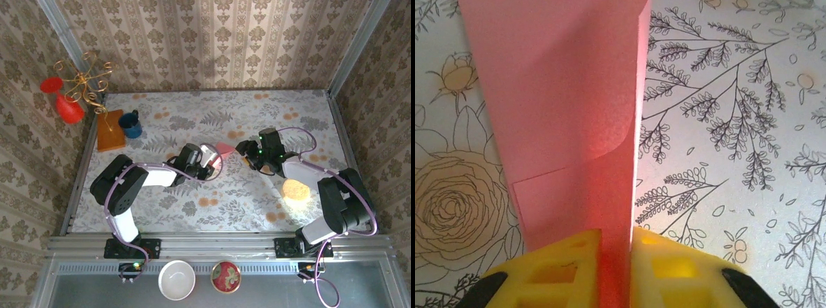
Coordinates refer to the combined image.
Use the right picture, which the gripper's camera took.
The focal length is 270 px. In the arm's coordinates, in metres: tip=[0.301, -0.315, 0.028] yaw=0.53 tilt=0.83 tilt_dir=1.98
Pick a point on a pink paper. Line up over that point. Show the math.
Pink paper: pixel (559, 78)
Where the gripper would land: (613, 241)
Offset right in the image ≈ -0.022 m
Offset up in the image ≈ 0.066 m
Image right, in the arm's axes = (cos(yaw), sin(yaw)) = (cos(0.53), sin(0.53)) = (0.863, 0.506)
Image up, in the arm's axes = (-sin(yaw), cos(yaw)) = (-0.506, 0.863)
Move = offset right × image right + offset up × image up = -0.022 × (0.863, 0.506) + 0.066 × (-0.506, 0.863) = (-0.052, 0.046) m
Goal = tip + move = (0.301, -0.315) + (-0.052, 0.046) = (0.249, -0.269) m
Length of the move = √((-0.052)² + 0.046²) = 0.069 m
Lined up already (within 0.02 m)? 0.069 ≥ 0.02, so no
